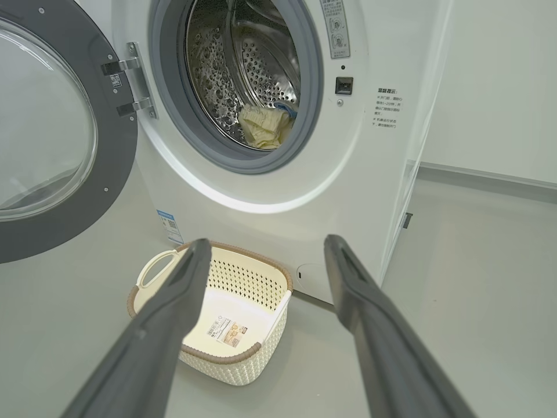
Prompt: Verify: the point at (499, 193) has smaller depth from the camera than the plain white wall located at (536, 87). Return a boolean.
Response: false

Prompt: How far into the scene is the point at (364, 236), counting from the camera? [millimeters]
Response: 473 millimeters

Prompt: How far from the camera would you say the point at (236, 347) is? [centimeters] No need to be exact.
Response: 58 centimeters

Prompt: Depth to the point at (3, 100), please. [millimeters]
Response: 375 millimeters

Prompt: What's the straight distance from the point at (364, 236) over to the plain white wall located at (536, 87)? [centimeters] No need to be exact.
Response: 71 centimeters

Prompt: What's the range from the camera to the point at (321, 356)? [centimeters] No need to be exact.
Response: 56 centimeters

